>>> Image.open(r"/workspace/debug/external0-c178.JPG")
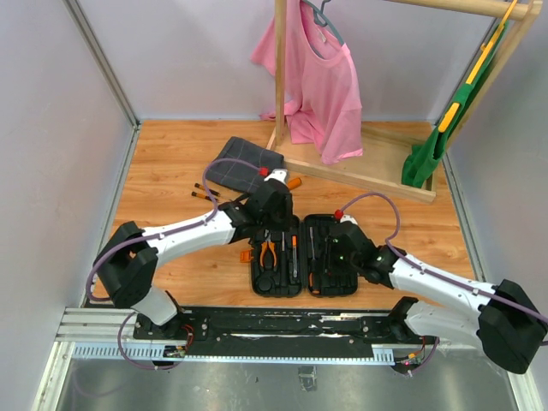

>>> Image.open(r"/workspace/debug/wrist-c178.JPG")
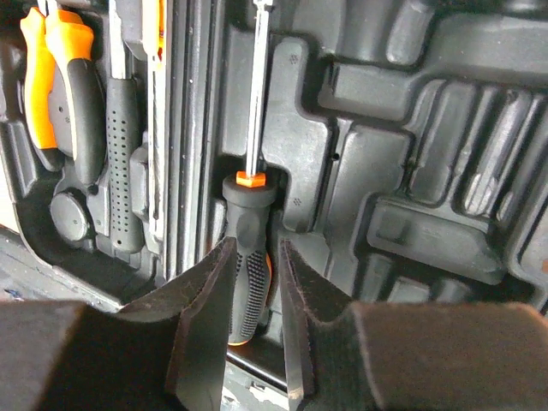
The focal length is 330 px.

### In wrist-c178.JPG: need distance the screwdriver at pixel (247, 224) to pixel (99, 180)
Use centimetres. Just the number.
11.2

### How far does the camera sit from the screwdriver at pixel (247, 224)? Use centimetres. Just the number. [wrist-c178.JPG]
15.1

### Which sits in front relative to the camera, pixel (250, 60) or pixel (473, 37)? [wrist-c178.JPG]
pixel (473, 37)

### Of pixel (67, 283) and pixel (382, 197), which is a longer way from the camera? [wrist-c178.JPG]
pixel (67, 283)

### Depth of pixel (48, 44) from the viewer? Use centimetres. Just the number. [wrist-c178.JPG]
17.3

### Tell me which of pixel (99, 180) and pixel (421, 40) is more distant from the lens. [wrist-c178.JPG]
pixel (99, 180)

